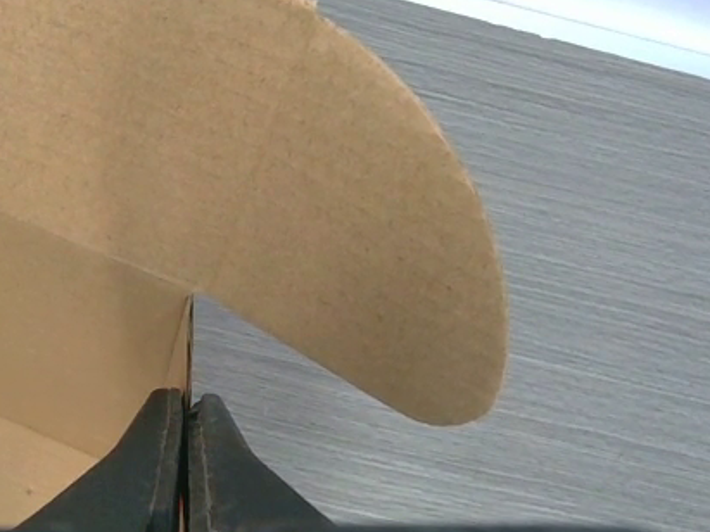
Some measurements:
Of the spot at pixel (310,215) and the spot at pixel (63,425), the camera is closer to the spot at pixel (310,215).
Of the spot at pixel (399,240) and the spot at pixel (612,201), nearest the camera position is the spot at pixel (399,240).
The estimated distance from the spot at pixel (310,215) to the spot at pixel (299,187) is 0.2 inches.
